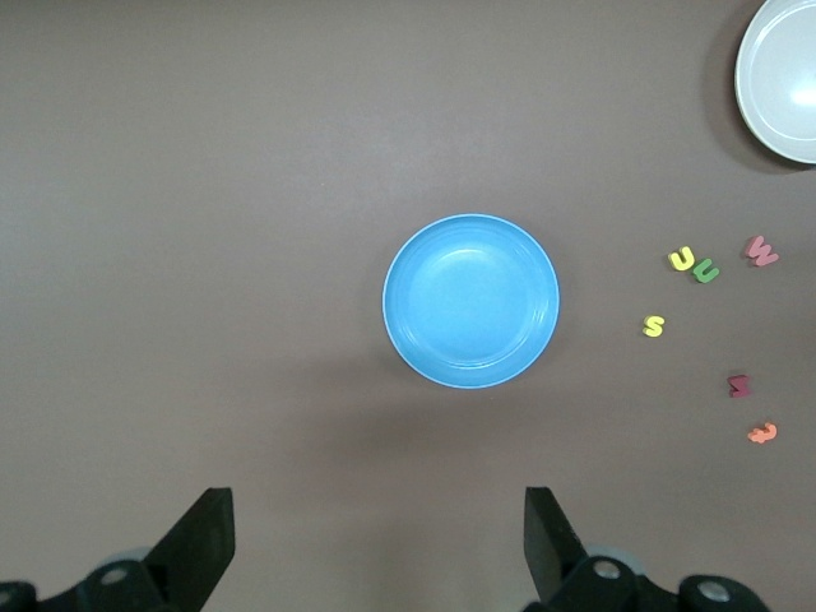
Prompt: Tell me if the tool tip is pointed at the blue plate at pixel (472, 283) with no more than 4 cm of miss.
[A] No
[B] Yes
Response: [A] No

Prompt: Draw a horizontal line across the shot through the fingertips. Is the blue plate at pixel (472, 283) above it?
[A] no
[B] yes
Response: [B] yes

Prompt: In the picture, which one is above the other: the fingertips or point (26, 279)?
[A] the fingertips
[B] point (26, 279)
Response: [B] point (26, 279)

